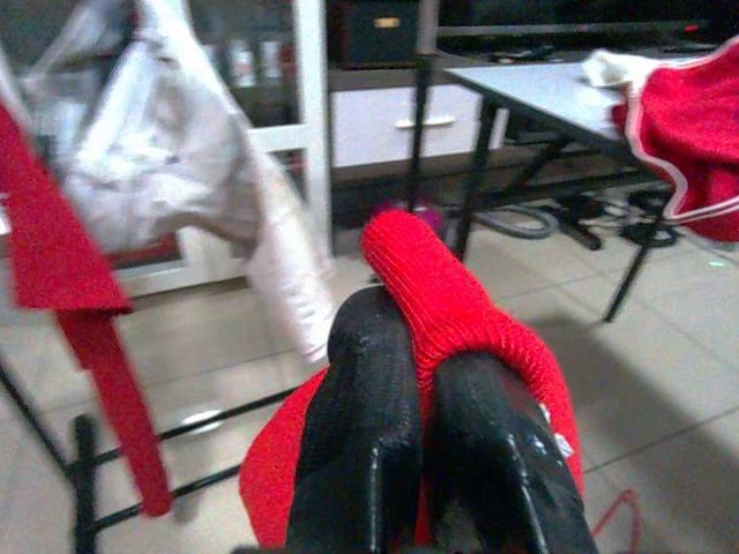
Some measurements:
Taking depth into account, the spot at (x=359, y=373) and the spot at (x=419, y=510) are 2.2 cm apart.
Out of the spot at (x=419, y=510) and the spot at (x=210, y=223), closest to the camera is the spot at (x=419, y=510).
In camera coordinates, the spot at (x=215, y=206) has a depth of 57.6 cm.
